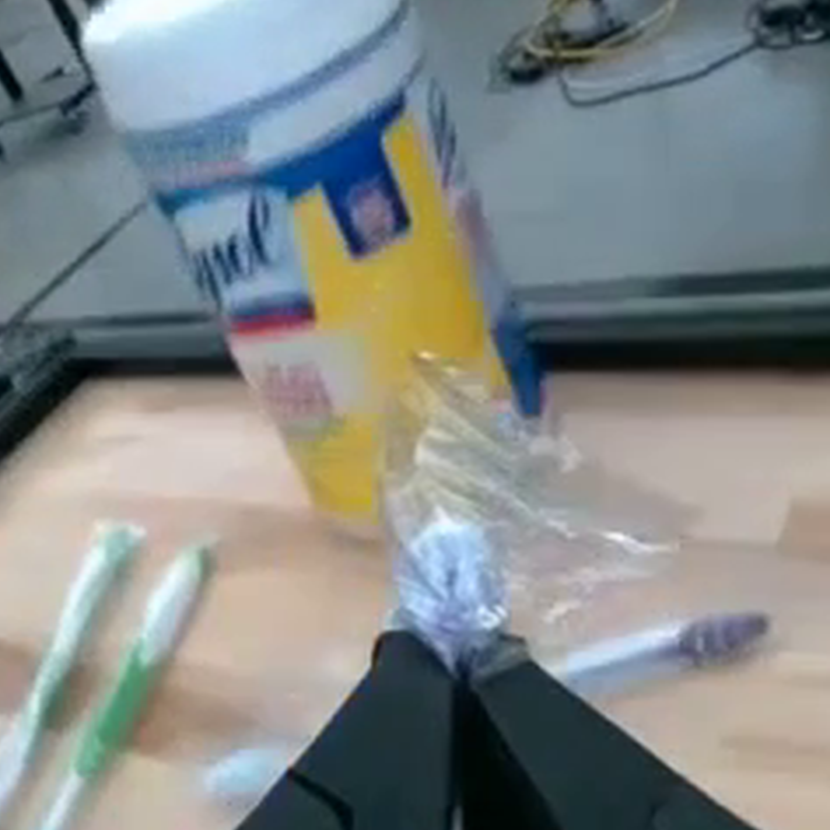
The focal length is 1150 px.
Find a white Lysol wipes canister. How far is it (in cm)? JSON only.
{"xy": [253, 47], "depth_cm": 33.6}
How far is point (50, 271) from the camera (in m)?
3.580
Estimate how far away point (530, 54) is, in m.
3.454
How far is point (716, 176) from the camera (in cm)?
248.6
